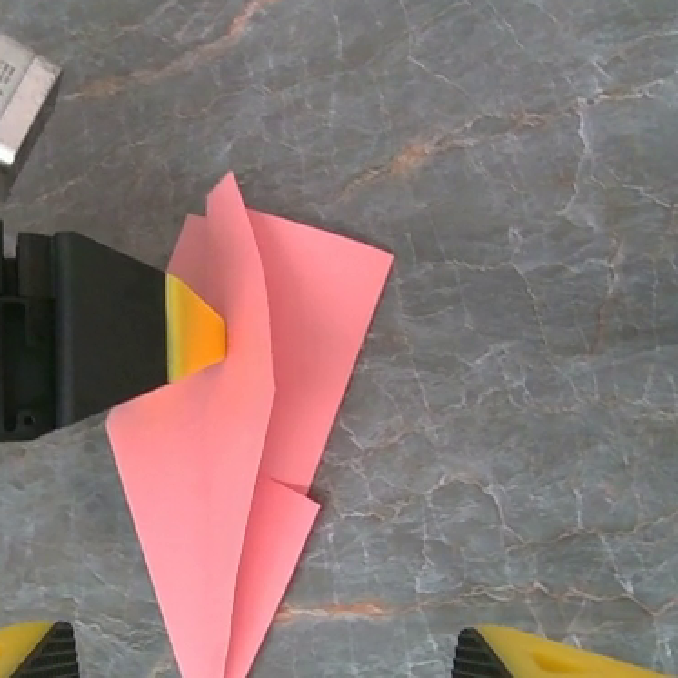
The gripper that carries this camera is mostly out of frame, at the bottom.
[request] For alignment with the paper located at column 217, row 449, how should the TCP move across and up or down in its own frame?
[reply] left by 18 mm, then down by 70 mm
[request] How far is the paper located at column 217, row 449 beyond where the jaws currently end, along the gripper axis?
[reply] ~169 mm
